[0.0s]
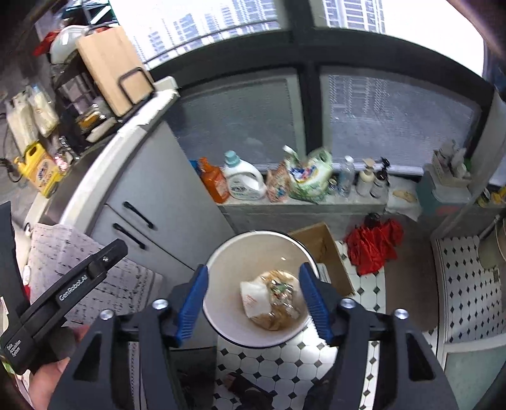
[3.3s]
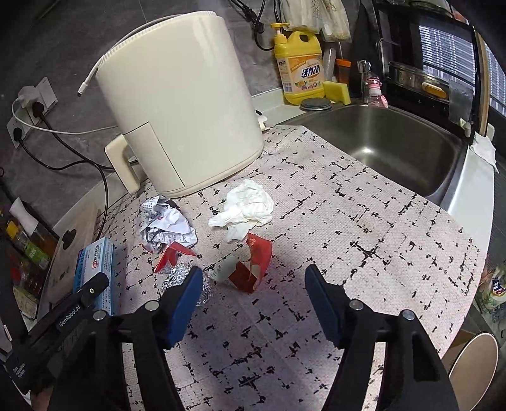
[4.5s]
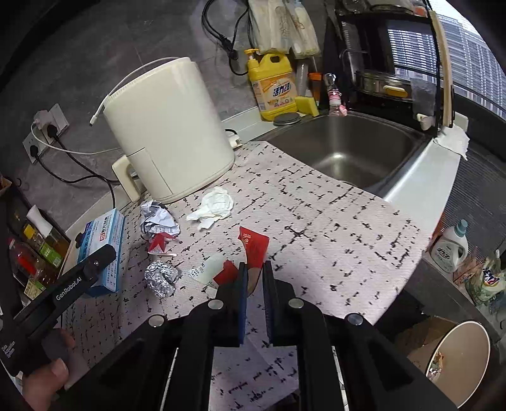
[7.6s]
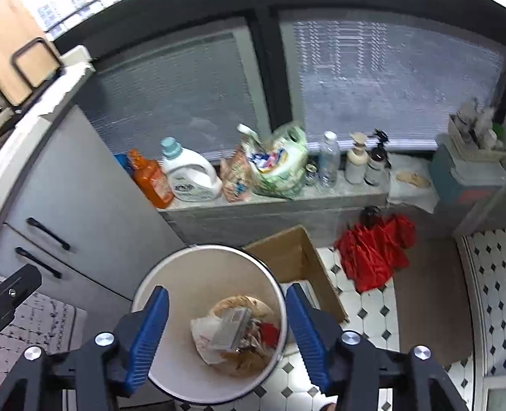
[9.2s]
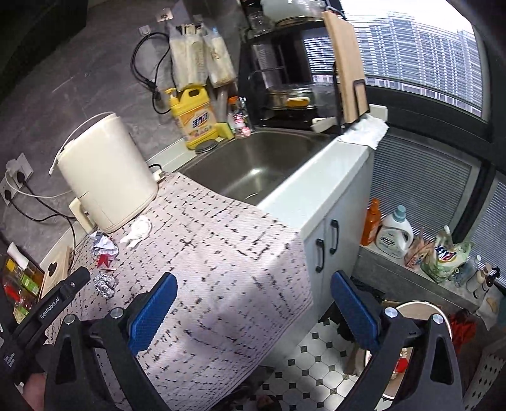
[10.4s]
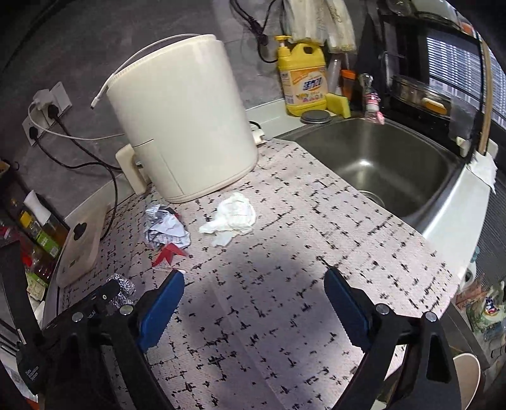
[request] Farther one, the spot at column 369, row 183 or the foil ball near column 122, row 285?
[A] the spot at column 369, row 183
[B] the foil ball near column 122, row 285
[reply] [A] the spot at column 369, row 183
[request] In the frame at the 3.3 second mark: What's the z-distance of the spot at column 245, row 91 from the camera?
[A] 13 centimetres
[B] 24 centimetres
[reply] [B] 24 centimetres
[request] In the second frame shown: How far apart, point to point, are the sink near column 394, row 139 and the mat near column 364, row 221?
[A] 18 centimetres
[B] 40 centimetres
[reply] [B] 40 centimetres
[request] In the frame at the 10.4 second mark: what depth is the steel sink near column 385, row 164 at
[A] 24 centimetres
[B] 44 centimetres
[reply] [B] 44 centimetres
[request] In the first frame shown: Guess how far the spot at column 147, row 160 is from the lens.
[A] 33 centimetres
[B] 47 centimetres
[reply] [B] 47 centimetres
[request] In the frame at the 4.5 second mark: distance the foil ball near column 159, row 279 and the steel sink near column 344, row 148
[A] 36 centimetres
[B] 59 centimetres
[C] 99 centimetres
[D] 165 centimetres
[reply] [B] 59 centimetres
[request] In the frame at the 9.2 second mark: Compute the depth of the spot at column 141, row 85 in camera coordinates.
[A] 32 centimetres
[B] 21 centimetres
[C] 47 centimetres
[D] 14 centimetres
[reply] [C] 47 centimetres
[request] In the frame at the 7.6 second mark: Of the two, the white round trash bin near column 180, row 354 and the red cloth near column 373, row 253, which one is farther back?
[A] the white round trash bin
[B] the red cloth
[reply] [B] the red cloth
